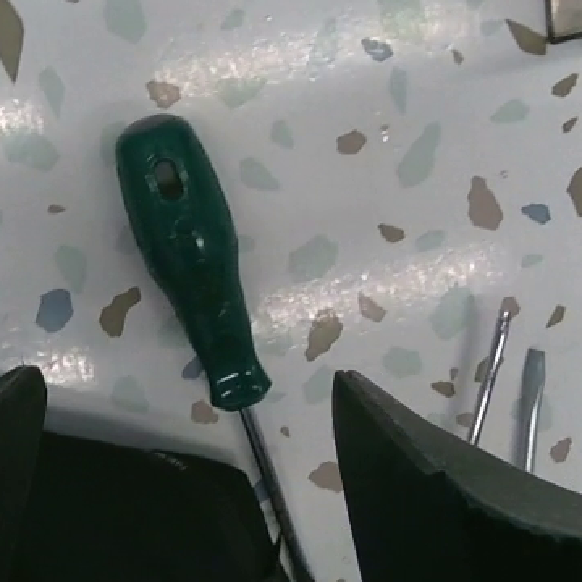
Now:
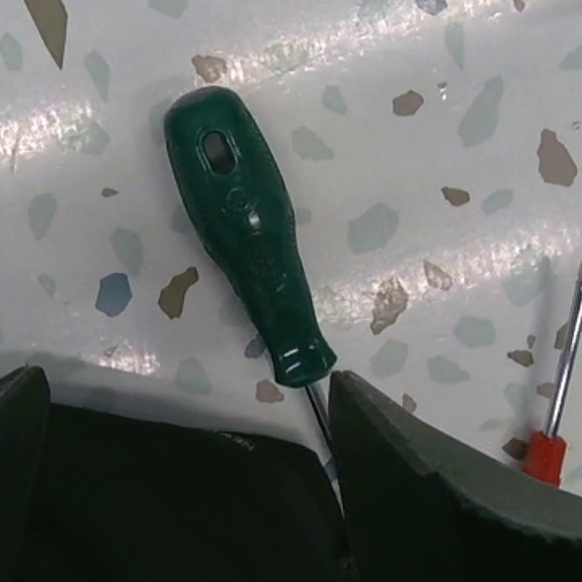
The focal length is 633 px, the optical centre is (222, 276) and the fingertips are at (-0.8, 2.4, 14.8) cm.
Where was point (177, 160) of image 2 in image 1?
[126, 184]
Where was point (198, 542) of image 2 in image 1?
[126, 561]
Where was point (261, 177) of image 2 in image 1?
[208, 206]
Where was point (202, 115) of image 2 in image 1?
[154, 142]
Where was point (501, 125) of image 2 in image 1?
[437, 169]
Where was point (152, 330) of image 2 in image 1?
[91, 348]
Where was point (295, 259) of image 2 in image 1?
[236, 286]
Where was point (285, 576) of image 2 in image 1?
out of view
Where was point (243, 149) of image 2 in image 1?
[193, 178]
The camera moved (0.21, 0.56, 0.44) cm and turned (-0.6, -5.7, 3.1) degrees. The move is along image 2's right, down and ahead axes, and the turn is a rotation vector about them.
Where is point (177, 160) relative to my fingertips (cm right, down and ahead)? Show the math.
In image 1: (126, 184)
Lens distortion: small
Corrected for the turn = (126, 184) rotated by (0.6, 5.7, -3.1) degrees = (185, 182)
Parallax in y = 182 − 160 = 22 px
Pixels from centre = 182 − 276 = -94 px
Depth = (focal length × move down − pixels from centre × move ahead) / parallax = (633 × 0.56 − (-94) × 0.44) / 22 = (354.48 − (-41.36)) / 22 = 395.84 / 22 = 18.0 cm
Right of the camera = (x − centre x) × depth / focal length = (177 − 222) × 18.0 / 633 = -1.3 cm
Down from the camera = (y − centre y) × depth / focal length = (160 − 276) × 18.0 / 633 = -3.3 cm
Offset = (right, down, depth) − fingertips = (-1.3, -3.3, 18.0) − (-0.8, 2.4, 14.8) = (-0.5, -5.7, 3.2) cm
Between the fingers? no
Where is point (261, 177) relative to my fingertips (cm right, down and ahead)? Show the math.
In image 1: (208, 206)
Lens distortion: small
Corrected for the turn = (208, 206) rotated by (0.6, 5.7, -3.1) degrees = (267, 198)
Parallax in y = 198 − 177 = 21 px
Pixels from centre = 198 − 276 = -78 px
Depth = (focal length × move down − pixels from centre × move ahead) / parallax = (633 × 0.56 − (-78) × 0.44) / 21 = (354.48 − (-34.32)) / 21 = 388.8 / 21 = 18.5 cm
Right of the camera = (x − centre x) × depth / focal length = (261 − 222) × 18.5 / 633 = 1.1 cm
Down from the camera = (y − centre y) × depth / focal length = (177 − 276) × 18.5 / 633 = -2.9 cm
Offset = (right, down, depth) − fingertips = (1.1, -2.9, 18.5) − (-0.8, 2.4, 14.8) = (1.9, -5.3, 3.7) cm
Between the fingers? no
